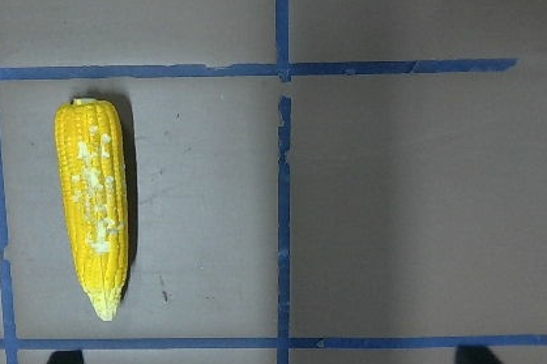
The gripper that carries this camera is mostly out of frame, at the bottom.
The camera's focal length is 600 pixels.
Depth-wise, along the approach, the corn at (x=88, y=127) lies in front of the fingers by 290 millimetres.
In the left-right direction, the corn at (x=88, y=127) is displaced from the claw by 108 millimetres left.
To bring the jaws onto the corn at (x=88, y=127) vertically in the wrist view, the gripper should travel 41 millimetres up.
